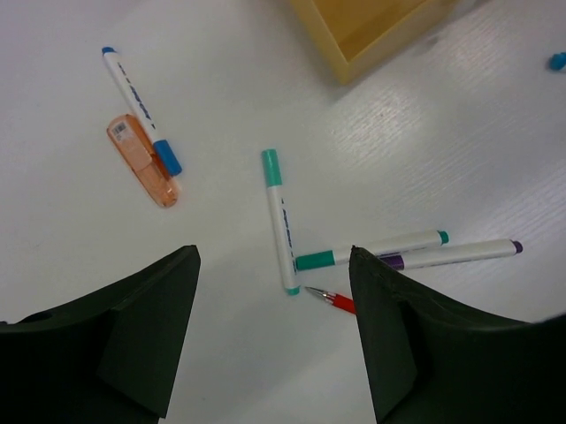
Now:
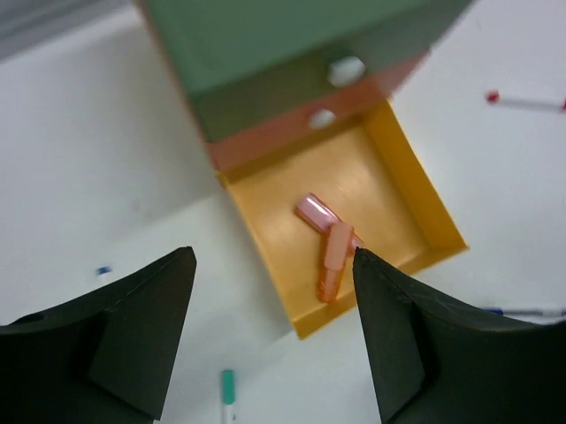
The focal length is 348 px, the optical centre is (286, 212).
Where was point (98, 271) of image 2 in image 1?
[103, 51]
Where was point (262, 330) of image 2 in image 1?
[305, 99]
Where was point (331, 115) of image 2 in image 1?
out of view
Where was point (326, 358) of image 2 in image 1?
[392, 124]
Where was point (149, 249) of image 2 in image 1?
[157, 20]
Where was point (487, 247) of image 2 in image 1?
out of view
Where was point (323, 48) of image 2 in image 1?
out of view
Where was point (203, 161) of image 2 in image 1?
out of view
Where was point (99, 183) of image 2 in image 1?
out of view
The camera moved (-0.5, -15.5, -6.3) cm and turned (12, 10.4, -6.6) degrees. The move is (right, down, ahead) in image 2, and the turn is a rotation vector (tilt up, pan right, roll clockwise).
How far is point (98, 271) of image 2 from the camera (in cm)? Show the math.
Match in image 1: (103, 51)
Lens distortion: small
Without the rotation = (103, 51) rotated by (-12, -10.4, 6.6) degrees = (50, 97)
Parallax in y = 97 - 271 = -174 px
Pixels from centre = 97 - 212 = -115 px
Depth = (focal length * move down - pixels from centre * move ahead) / parallax = (348 * (-15.5) - (-115) * (-6.3)) / (-174) = (-5394 - 724.5) / (-174) = -6118.5 / (-174) = 35.2 cm
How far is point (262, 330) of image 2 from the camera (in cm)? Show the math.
Match in image 1: (305, 99)
Lens distortion: small
Without the rotation = (305, 99) rotated by (-12, -10.4, 6.6) degrees = (250, 174)
Parallax in y = 174 - 330 = -156 px
Pixels from centre = 174 - 212 = -38 px
Depth = (focal length * move down - pixels from centre * move ahead) / parallax = (348 * (-15.5) - (-38) * (-6.3)) / (-156) = (-5394 - 239.4) / (-156) = -5633.4 / (-156) = 36.1 cm
